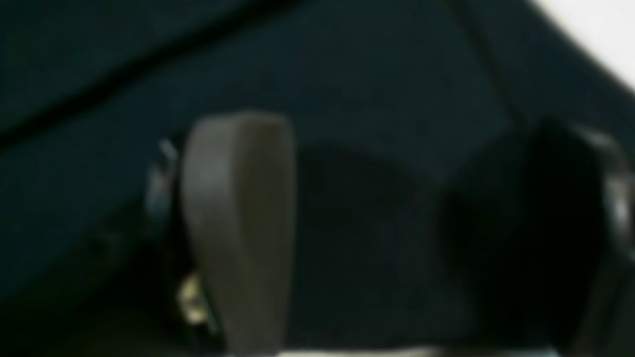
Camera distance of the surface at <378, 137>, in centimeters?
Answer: 12.1
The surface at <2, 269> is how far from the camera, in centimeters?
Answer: 13.9
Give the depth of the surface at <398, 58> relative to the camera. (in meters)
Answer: 0.123
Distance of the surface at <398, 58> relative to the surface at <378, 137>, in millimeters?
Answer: 18
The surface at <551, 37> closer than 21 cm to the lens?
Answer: Yes.
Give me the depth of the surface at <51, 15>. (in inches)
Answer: 5.8
